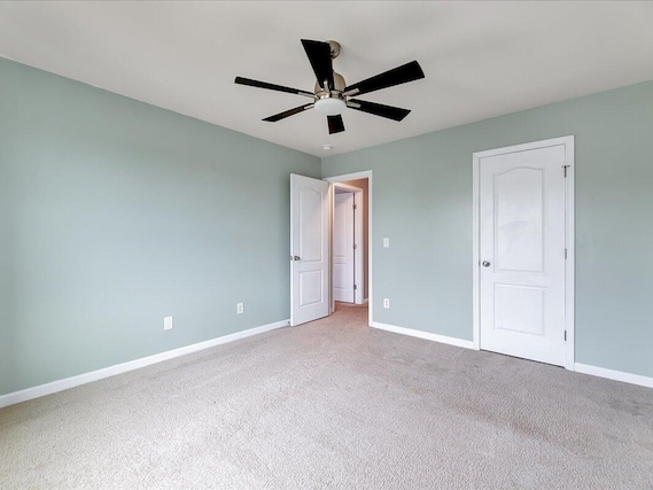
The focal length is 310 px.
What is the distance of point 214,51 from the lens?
6.69 feet

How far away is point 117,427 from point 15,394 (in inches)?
36.9

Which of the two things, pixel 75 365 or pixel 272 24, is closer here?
pixel 272 24

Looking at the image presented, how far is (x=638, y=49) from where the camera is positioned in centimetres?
205

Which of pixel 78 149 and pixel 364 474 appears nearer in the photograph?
pixel 364 474

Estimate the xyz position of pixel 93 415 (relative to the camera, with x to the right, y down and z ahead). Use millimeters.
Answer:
(-1526, 1119, 2001)

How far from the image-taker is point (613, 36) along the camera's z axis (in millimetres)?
1911

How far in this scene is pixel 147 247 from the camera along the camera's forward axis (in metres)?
2.80

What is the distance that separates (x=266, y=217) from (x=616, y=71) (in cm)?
344

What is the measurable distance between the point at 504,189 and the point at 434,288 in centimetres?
128

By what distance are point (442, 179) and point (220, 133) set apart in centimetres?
254

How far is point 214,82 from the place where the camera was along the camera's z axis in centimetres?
244

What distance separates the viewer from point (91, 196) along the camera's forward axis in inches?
97.6

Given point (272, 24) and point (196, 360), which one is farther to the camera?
point (196, 360)

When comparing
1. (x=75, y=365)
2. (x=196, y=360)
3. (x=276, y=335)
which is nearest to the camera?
(x=75, y=365)

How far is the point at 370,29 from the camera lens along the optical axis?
6.00 feet

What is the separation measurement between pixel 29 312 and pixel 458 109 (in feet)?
12.8

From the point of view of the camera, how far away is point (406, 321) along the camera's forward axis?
3817 millimetres

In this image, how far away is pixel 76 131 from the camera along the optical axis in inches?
95.0

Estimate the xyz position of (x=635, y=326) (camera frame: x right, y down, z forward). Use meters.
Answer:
(2.47, 0.65, 2.50)

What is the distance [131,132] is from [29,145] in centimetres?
72

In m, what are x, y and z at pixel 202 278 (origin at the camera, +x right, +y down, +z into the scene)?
(-1.31, 0.35, 3.22)

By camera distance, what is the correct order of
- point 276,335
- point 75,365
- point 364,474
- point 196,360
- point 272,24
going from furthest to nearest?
point 276,335
point 196,360
point 75,365
point 272,24
point 364,474
